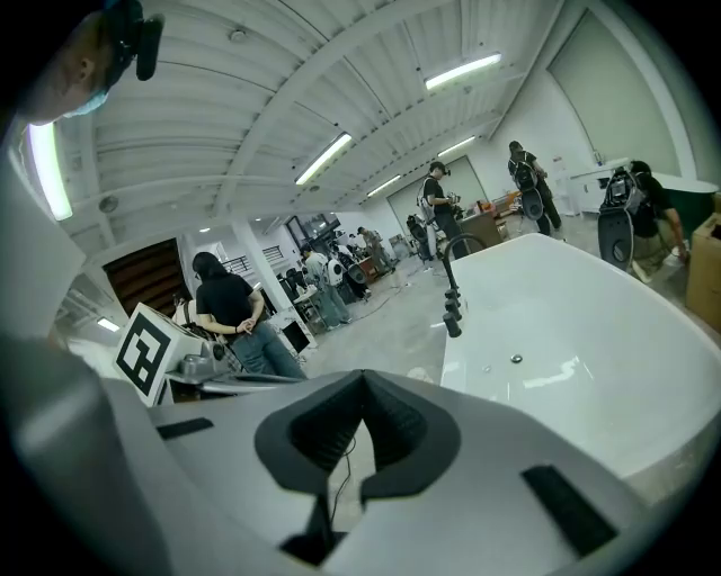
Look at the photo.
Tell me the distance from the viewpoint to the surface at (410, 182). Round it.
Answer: 4.6 metres
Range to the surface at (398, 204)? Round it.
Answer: 4.9 metres
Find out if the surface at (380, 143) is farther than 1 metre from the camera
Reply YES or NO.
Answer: YES
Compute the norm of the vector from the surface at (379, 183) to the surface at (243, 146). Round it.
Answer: 4.0 metres
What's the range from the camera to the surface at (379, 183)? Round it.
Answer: 4.7 metres
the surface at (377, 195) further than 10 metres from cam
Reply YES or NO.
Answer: NO
